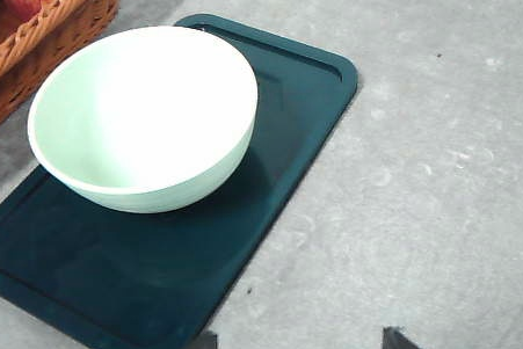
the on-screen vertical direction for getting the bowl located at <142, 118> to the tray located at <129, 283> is down
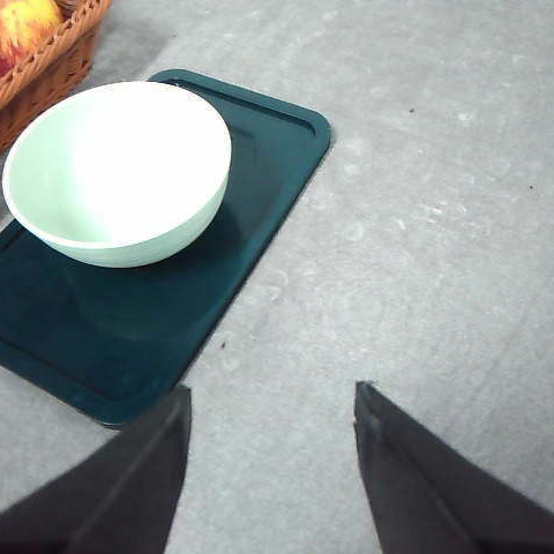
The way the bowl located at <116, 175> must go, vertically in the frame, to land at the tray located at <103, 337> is down.
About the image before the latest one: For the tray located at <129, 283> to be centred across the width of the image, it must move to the right.
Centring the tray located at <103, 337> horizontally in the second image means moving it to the right.
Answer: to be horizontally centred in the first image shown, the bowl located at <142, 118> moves right.
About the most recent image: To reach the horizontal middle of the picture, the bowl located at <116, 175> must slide right.
